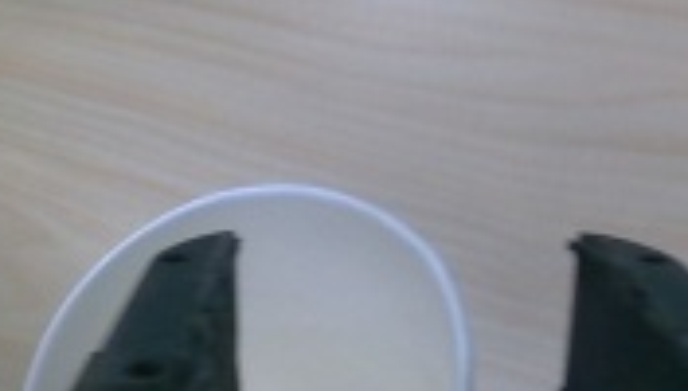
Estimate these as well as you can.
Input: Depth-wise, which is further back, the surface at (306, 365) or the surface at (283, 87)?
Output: the surface at (283, 87)
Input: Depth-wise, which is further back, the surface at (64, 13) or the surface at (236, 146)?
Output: the surface at (64, 13)
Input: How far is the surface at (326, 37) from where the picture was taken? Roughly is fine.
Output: 314 millimetres
